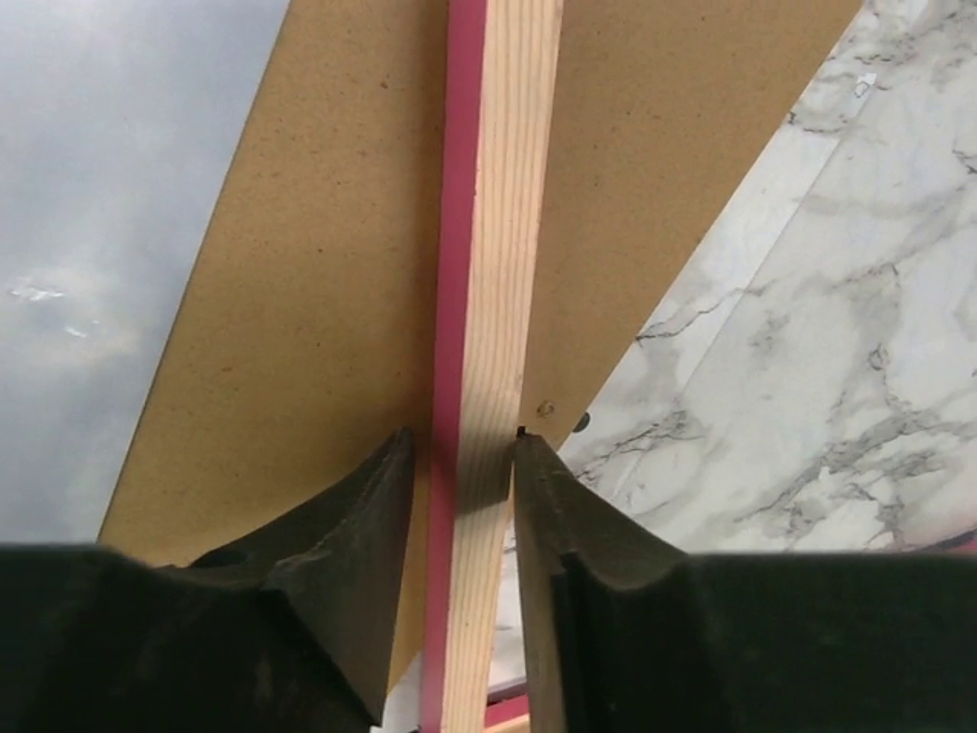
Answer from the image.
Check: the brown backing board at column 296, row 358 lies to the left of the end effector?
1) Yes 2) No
1
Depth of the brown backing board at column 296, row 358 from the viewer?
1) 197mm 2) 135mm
2
